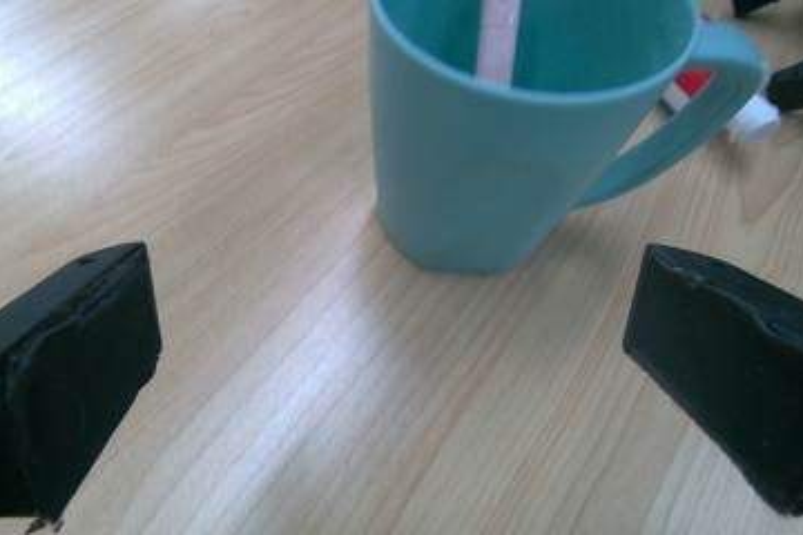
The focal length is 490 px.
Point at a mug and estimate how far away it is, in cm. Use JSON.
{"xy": [498, 154], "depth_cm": 12.9}
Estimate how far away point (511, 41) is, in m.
0.16
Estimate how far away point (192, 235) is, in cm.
21.0
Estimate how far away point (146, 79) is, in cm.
25.7
